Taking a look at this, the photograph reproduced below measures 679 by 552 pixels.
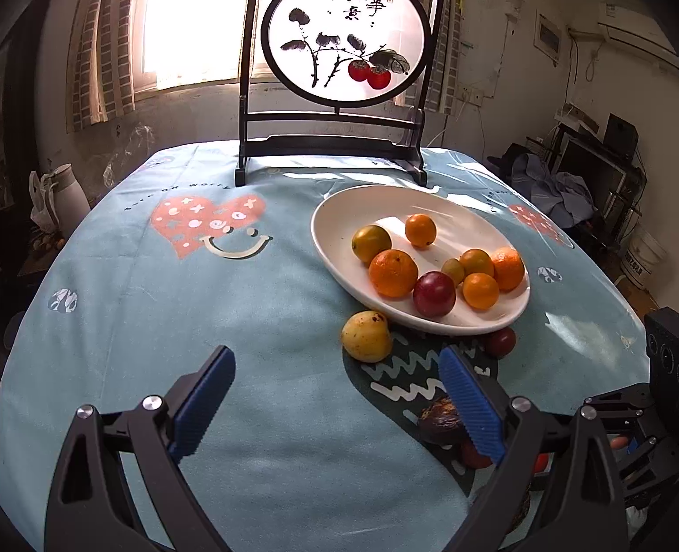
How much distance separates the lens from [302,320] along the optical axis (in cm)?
22.2

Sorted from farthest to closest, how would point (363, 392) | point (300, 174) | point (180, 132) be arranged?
point (180, 132) > point (300, 174) > point (363, 392)

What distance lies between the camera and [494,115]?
3.514ft

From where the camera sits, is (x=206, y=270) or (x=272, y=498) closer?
(x=272, y=498)

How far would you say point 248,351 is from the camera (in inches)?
7.56

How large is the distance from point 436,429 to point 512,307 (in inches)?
6.37

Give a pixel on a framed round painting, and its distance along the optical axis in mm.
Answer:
[345,49], 353 mm

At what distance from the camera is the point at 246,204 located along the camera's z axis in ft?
1.126

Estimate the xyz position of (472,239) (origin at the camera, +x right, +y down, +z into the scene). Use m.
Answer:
(0.187, -0.051, 0.345)

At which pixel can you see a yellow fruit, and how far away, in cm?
(365,336), 18.7 cm

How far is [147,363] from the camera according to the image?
16.2cm

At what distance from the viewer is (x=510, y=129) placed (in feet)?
3.666

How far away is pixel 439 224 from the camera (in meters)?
0.364

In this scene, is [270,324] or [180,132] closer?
[270,324]

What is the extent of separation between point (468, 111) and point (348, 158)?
972 mm

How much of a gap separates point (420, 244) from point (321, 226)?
0.116 meters

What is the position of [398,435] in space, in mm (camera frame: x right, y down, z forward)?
(40, 109, 159)

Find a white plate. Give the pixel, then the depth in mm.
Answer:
(336, 238), 297 mm

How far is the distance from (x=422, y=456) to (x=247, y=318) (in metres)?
0.171

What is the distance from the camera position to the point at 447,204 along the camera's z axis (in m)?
0.370
